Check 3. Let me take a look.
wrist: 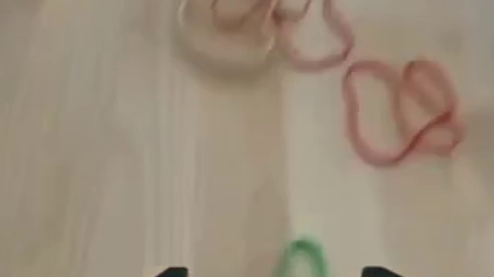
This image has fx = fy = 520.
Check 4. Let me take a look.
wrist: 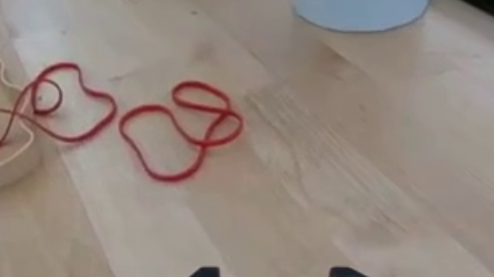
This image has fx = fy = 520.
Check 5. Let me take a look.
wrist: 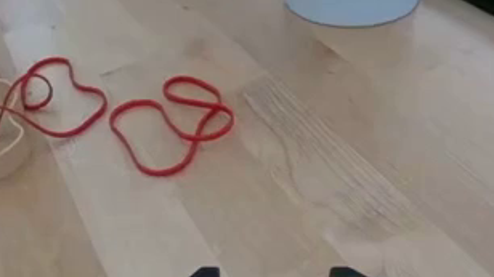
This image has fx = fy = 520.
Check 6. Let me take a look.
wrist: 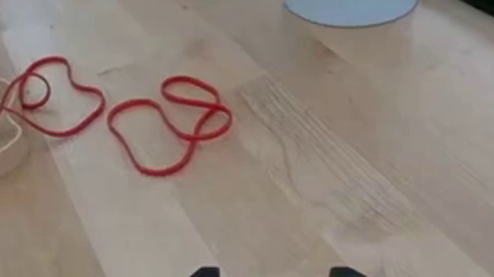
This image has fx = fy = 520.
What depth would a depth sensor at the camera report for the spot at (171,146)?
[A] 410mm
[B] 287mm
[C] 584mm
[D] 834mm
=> [B] 287mm
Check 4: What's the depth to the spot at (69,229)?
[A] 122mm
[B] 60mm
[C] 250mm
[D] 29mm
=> [C] 250mm
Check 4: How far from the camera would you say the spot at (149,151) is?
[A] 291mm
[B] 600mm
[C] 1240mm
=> [A] 291mm
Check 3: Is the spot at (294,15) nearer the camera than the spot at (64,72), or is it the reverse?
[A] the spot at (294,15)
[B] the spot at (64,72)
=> [B] the spot at (64,72)
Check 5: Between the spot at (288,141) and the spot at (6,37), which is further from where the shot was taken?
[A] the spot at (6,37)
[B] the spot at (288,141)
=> [A] the spot at (6,37)
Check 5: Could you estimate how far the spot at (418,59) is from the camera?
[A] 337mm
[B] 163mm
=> [A] 337mm
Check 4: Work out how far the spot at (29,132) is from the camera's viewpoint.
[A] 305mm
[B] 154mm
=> [A] 305mm
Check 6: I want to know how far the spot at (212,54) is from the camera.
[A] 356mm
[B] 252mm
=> [A] 356mm
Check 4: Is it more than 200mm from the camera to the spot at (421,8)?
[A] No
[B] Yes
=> [B] Yes
